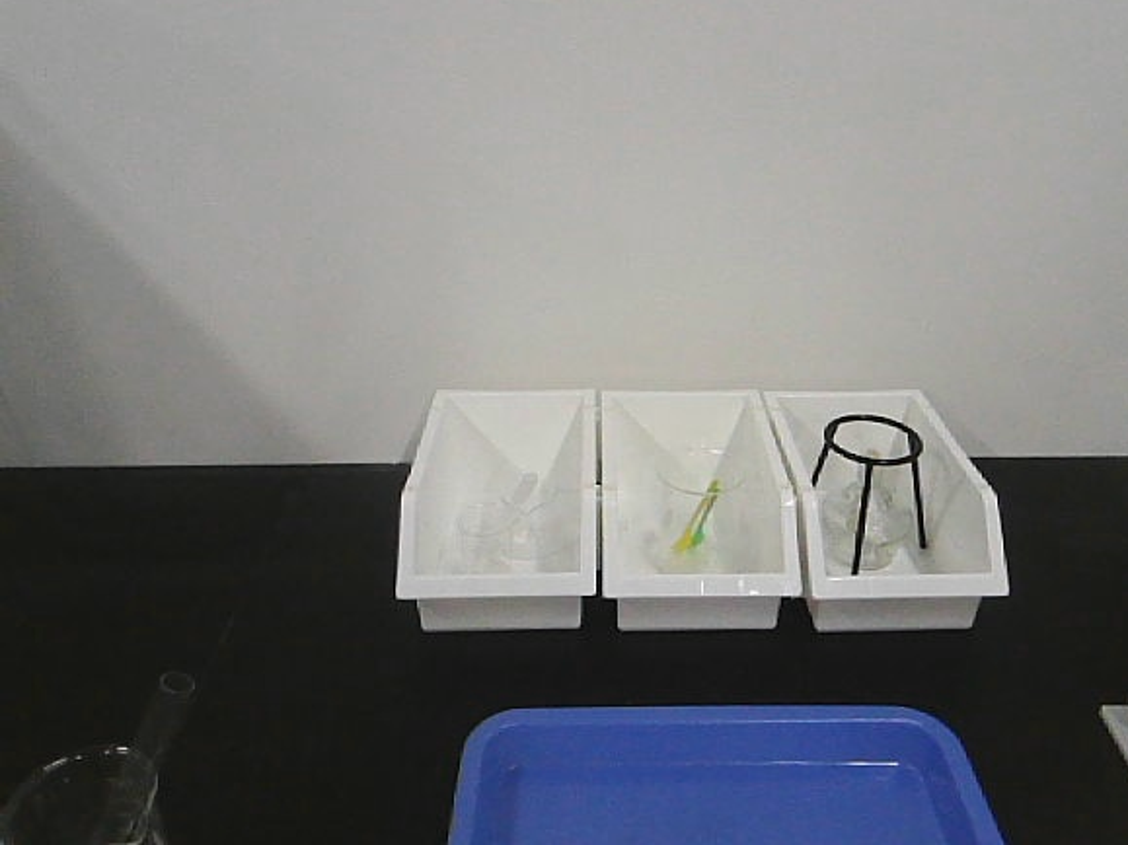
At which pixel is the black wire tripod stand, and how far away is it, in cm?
(830, 448), 92.7 cm
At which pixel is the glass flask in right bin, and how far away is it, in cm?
(889, 548), 86.5 cm
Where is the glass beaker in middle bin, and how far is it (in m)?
(692, 493), 0.941 m
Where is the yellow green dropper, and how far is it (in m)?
(692, 538), 0.860 m
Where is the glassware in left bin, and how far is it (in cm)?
(507, 536), 88.0 cm
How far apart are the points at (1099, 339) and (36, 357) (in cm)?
107.7
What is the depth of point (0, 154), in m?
0.873
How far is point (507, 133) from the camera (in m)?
0.883
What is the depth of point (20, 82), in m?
0.849
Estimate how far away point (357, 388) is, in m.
0.982
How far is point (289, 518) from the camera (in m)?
0.927
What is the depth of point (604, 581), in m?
0.746
